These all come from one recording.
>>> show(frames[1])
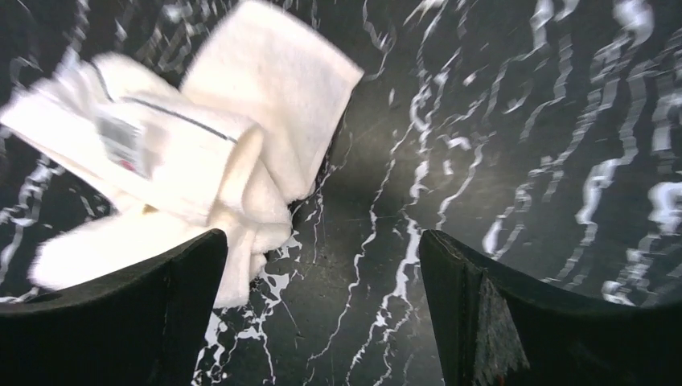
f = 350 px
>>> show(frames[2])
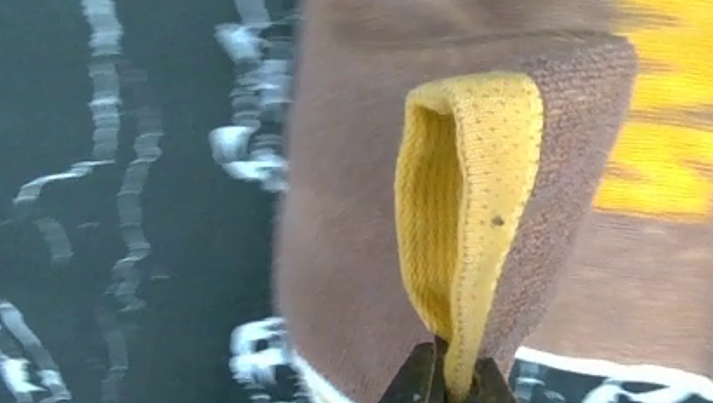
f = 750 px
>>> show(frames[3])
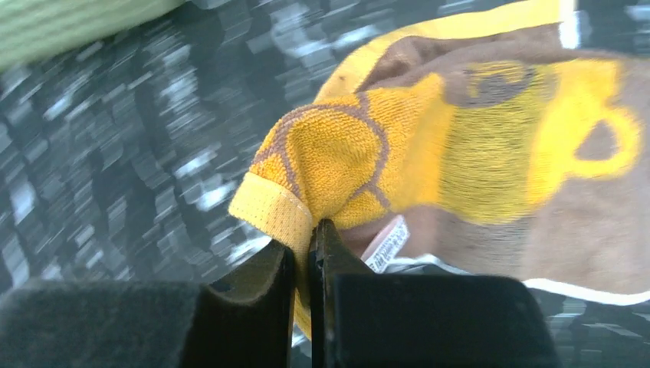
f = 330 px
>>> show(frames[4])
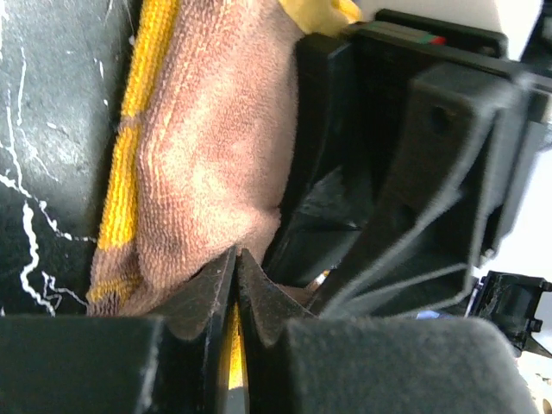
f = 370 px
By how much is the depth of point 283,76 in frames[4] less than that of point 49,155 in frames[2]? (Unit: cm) 9.5
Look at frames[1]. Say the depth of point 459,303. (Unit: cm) 10.2
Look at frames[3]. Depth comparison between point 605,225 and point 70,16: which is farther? point 70,16
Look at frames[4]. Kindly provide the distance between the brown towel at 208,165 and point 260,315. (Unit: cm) 6.0
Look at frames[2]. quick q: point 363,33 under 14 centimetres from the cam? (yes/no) No
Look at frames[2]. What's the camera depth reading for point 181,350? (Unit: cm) 26.2
